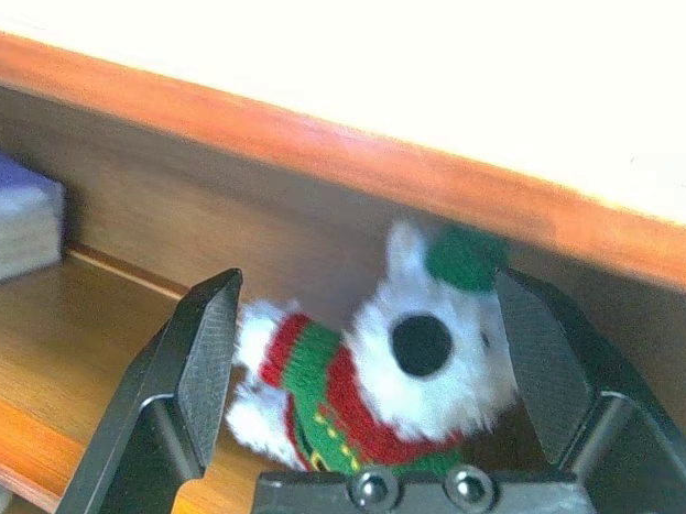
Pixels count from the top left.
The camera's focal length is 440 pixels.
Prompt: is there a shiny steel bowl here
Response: No.

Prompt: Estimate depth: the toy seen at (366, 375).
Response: 15.0cm.

